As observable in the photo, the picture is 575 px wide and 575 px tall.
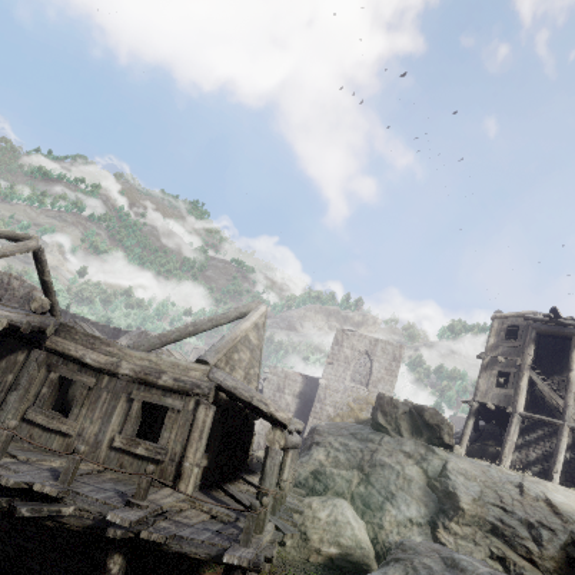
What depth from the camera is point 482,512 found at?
17100 millimetres

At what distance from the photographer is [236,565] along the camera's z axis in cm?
829

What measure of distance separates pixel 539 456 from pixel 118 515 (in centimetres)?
2303

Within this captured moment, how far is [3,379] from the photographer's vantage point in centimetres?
1244

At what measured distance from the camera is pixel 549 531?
16.2 m

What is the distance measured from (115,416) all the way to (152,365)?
1.51 metres

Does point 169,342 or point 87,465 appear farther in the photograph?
point 169,342

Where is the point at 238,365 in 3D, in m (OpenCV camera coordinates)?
(-1.60, 2.71, 15.61)

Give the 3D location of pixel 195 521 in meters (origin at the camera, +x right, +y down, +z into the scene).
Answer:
(-1.93, 5.06, 9.89)

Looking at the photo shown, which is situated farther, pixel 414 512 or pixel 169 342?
pixel 414 512

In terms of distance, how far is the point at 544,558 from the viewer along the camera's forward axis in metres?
15.7

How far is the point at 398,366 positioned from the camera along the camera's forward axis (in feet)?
120

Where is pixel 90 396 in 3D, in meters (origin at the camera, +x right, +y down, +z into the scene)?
(-4.96, 2.87, 12.17)

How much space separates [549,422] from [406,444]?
7860 millimetres

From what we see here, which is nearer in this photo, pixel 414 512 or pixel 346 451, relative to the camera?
pixel 414 512

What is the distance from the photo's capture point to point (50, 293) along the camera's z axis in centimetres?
2012

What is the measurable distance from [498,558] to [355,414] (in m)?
20.1

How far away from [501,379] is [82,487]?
1035 inches

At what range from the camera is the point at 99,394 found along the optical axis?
12169 mm

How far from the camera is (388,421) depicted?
22260mm

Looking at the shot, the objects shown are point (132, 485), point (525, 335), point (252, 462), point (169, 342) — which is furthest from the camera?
point (252, 462)

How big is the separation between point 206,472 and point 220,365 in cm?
309

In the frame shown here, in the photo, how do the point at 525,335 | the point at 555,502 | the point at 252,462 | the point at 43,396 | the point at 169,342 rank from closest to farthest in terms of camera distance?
the point at 43,396
the point at 169,342
the point at 555,502
the point at 525,335
the point at 252,462
